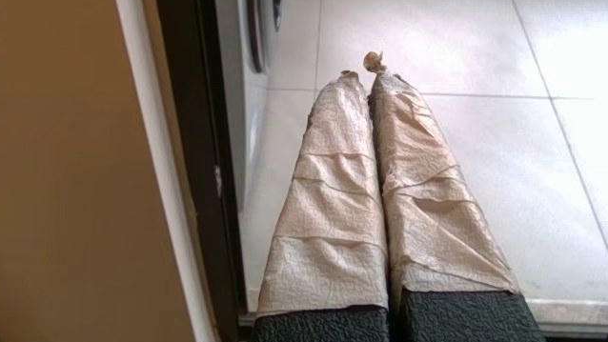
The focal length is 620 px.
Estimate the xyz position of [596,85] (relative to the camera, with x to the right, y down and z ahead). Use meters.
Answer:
(0.736, -0.217, 1.536)

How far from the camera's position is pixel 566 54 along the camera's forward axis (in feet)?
5.318

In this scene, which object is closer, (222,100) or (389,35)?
(222,100)

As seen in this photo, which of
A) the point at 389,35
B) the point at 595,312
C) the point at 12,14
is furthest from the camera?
the point at 389,35

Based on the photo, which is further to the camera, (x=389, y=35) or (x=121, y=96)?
(x=389, y=35)

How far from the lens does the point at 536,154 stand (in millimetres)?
1386

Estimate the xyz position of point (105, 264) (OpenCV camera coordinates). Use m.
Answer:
(-0.223, 0.103, 0.700)

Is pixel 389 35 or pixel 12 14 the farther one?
pixel 389 35

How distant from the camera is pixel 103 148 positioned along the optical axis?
1.880ft

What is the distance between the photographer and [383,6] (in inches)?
71.15

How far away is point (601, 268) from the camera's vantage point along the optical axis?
118.4 cm

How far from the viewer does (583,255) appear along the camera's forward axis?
1201mm

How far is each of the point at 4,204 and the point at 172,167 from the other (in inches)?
6.71

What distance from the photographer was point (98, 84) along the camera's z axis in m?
0.520

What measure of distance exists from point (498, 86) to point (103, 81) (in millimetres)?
1232

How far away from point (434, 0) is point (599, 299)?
3.342 ft

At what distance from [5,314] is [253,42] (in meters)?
0.552

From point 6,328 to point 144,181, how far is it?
14.10 inches

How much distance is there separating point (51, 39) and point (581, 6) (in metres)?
1.670

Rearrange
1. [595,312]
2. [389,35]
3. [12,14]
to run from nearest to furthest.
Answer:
[12,14], [595,312], [389,35]

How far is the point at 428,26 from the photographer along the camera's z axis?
1.733 metres

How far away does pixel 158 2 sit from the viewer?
544 millimetres

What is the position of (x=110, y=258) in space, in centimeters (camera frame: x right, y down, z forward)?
(-21.5, 9.6, 69.4)
